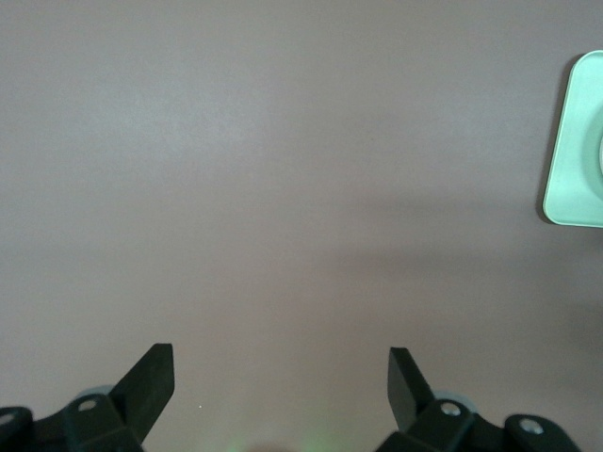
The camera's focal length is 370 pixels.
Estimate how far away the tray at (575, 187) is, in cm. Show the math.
Real size ≈ 24.6 cm
Edges: (573, 67), (573, 224)
Apparent size = 224 − 67 = 157 px
Depth = focal length × real size / apparent size = 370 × 24.6 / 157 = 58.0 cm
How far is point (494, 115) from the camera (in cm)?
57.0
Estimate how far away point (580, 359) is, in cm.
64.5
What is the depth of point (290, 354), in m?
0.644
